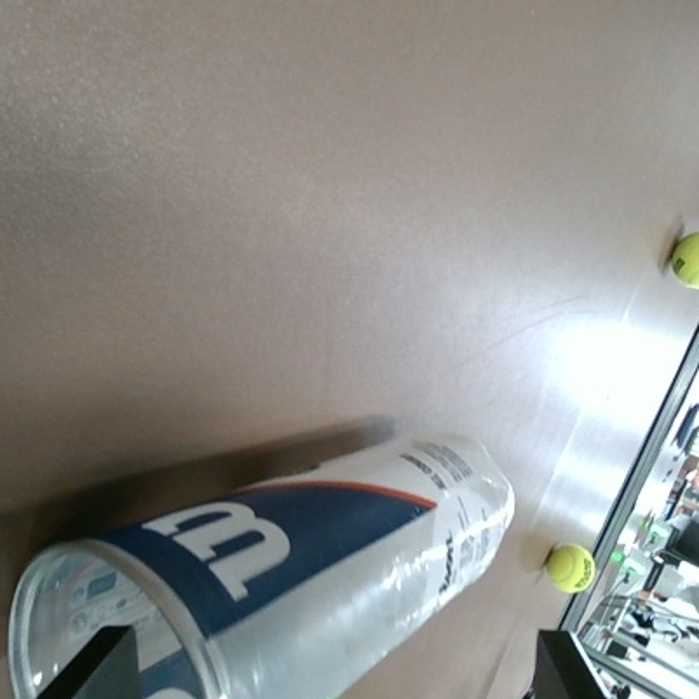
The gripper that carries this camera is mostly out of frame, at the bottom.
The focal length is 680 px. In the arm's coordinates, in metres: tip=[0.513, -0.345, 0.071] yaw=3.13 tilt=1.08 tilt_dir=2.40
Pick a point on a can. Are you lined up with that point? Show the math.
Can: pixel (265, 595)
Where the gripper would land, going straight down: (279, 629)
Offset right in the image ~ 0.004 m
Offset up in the image ~ 0.004 m
Image right, in the arm's axes = (cos(yaw), sin(yaw)) = (cos(3.13), sin(3.13)) = (-1.000, 0.012)
Image up, in the arm's axes = (-sin(yaw), cos(yaw)) = (-0.012, -1.000)
Move = offset right * image right + offset up * image up = 0.004 * (-1.000, 0.012) + 0.004 * (-0.012, -1.000) = (-0.004, -0.004) m
Goal = tip + move = (0.513, -0.345) + (-0.004, -0.004) = (0.509, -0.349) m
Distance to move = sqrt((-0.004)**2 + (-0.004)**2) = 0.006 m
Lined up (within 0.02 m)? 0.006 < 0.02, so yes
